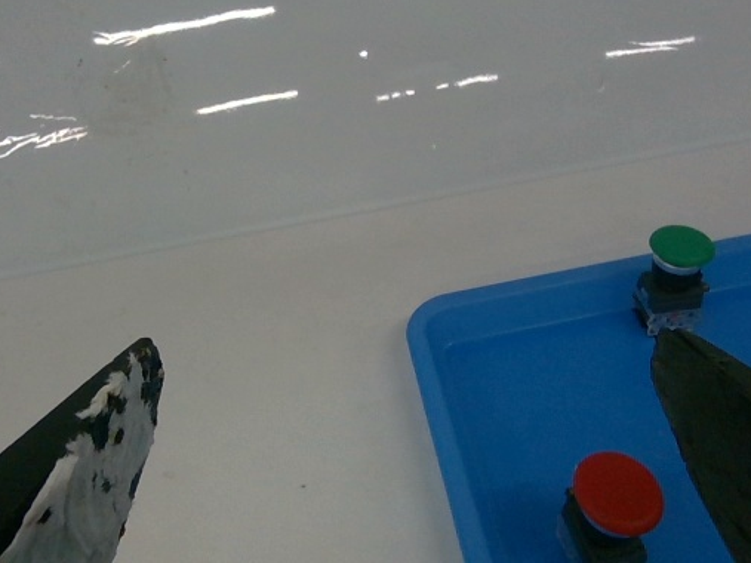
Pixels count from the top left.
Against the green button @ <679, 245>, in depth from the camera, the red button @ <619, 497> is closer.
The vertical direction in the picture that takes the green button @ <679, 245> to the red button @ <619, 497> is down.
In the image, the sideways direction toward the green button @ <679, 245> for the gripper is right.
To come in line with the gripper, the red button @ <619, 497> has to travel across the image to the left.
